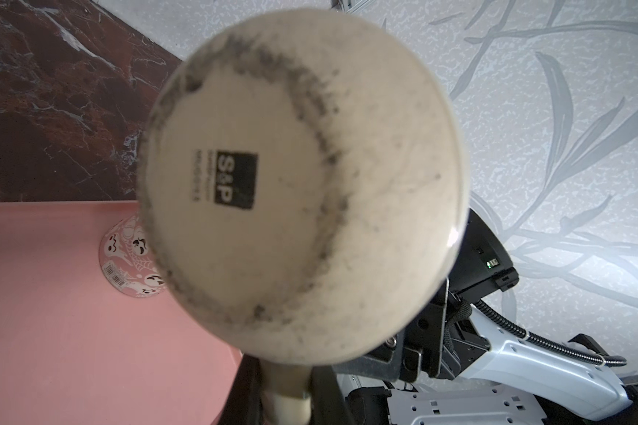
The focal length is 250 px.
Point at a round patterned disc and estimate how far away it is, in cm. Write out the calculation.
Location: (125, 258)
Opposite edges: (112, 227), (141, 297)
Apparent size = √((141 − 112)² + (297 − 227)²) = 76 px
Physical size ≈ 7.4 cm
Distance from the camera = focal length × physical size / apparent size = 250 × 7.4 / 76 = 24.3 cm
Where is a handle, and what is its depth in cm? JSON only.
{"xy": [285, 403], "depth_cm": 7.0}
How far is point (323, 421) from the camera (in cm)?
6.0
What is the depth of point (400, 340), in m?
0.150
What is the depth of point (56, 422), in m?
0.181
